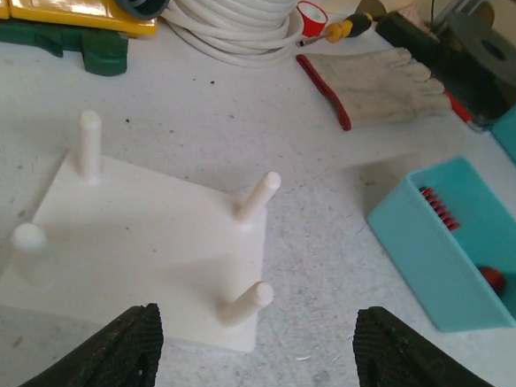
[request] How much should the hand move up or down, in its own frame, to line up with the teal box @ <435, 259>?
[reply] 9.6 cm down.
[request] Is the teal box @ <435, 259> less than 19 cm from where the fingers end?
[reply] Nope.
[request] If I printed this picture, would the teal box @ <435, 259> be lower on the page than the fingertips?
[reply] Nope.
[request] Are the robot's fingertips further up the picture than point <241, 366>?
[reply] Yep.
